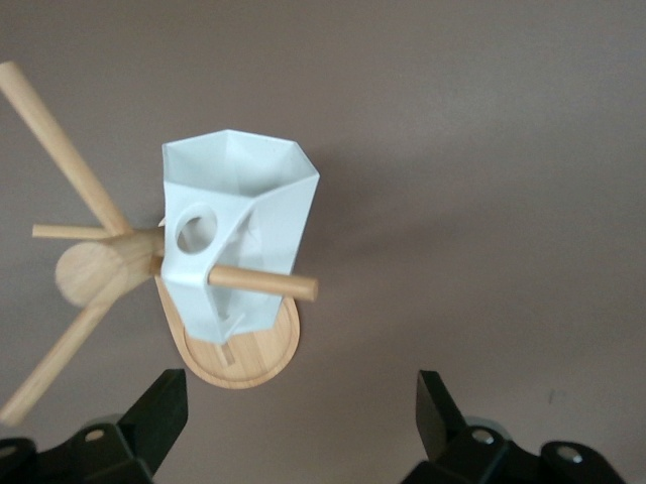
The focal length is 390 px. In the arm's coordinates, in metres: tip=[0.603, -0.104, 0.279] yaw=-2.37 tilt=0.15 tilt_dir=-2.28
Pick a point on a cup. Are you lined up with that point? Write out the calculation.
Cup: pixel (237, 227)
Going straight down, the gripper lands at: (279, 283)
Offset right in the image ~ -0.025 m
Offset up in the image ~ 0.070 m
Image right, in the arm's axes = (cos(yaw), sin(yaw)) = (cos(-2.37), sin(-2.37)) = (-0.717, -0.697)
Image up, in the arm's axes = (-sin(yaw), cos(yaw)) = (0.697, -0.717)
Move = offset right * image right + offset up * image up = -0.025 * (-0.717, -0.697) + 0.070 * (0.697, -0.717) = (0.067, -0.033) m
Target = tip + move = (0.603, -0.104) + (0.067, -0.033) = (0.670, -0.137) m
Distance to move = sqrt(0.067**2 + (-0.033)**2) = 0.075 m
Lined up (within 0.02 m)? 0.075 >= 0.02, so no
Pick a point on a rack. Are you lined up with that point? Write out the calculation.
Rack: pixel (96, 270)
Going straight down, the gripper lands at: (279, 283)
Offset right in the image ~ -0.075 m
Offset up in the image ~ 0.056 m
Image right, in the arm's axes = (cos(yaw), sin(yaw)) = (cos(-2.37), sin(-2.37)) = (-0.717, -0.697)
Image up, in the arm's axes = (-sin(yaw), cos(yaw)) = (0.697, -0.717)
Move = offset right * image right + offset up * image up = -0.075 * (-0.717, -0.697) + 0.056 * (0.697, -0.717) = (0.093, 0.012) m
Target = tip + move = (0.603, -0.104) + (0.093, 0.012) = (0.696, -0.092) m
Distance to move = sqrt(0.093**2 + 0.012**2) = 0.094 m
Lined up (within 0.02 m)? 0.094 >= 0.02, so no
